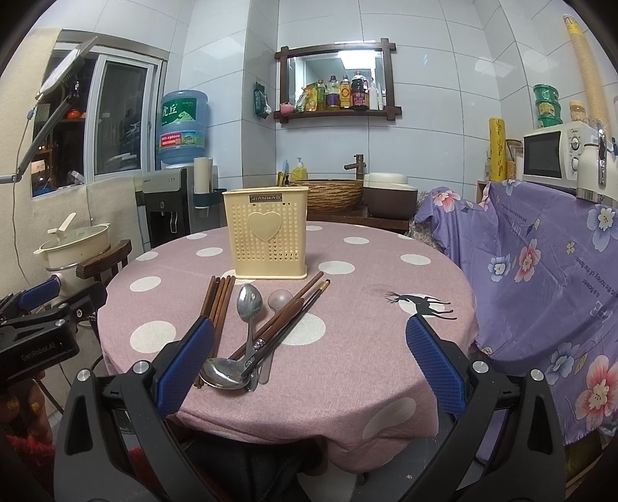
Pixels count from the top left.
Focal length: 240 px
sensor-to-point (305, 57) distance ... 46.7 in
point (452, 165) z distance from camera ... 45.8 in
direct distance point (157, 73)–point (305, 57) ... 37.3 in
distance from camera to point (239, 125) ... 41.4 in
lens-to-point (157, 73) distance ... 34.6 in
